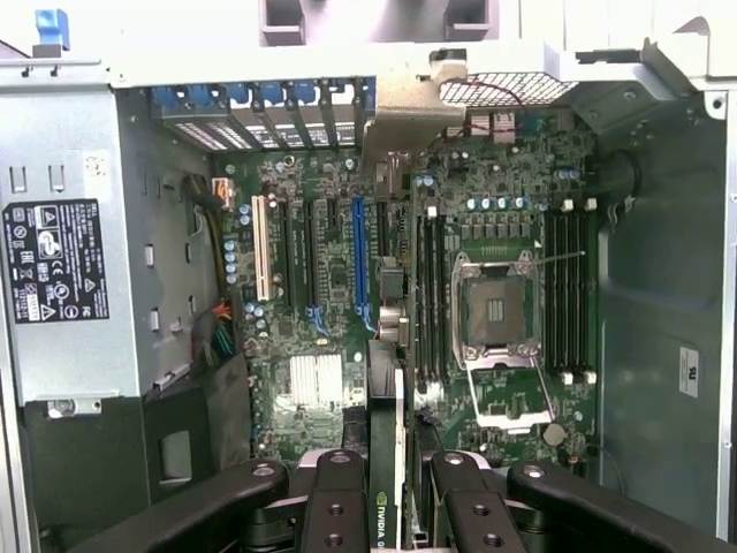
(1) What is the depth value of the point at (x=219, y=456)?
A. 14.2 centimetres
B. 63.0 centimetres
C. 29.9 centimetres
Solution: C
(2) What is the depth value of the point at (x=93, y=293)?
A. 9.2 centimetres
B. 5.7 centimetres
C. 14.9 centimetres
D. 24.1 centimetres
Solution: D
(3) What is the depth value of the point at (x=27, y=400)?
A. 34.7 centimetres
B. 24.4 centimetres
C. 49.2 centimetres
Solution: B
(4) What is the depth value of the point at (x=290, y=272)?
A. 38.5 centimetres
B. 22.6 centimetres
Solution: A
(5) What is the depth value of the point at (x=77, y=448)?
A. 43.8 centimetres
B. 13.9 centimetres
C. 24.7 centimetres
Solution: C
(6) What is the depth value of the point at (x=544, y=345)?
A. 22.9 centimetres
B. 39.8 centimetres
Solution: B
